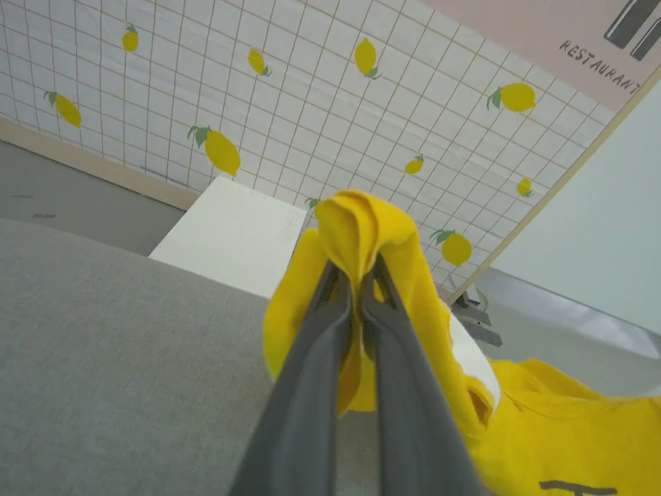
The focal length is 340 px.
nearest pick (the surface at (x=208, y=33), the surface at (x=553, y=292)): The surface at (x=208, y=33)
the surface at (x=458, y=149) depth from viewpoint: 0.664m
the surface at (x=38, y=49) camera depth: 0.634m
the surface at (x=274, y=26) z distance from camera: 0.566m
the surface at (x=358, y=105) depth value: 0.633m
